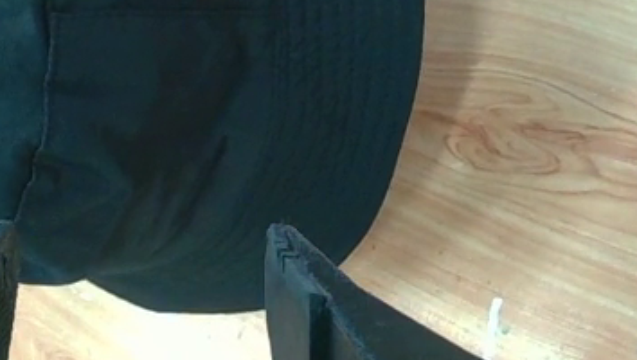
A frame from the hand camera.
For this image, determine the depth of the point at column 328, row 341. 0.096 m
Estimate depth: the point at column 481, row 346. 0.319 m
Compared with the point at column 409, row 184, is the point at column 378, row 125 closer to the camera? yes
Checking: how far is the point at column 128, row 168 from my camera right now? 0.195 m
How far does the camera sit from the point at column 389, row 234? 0.345 m
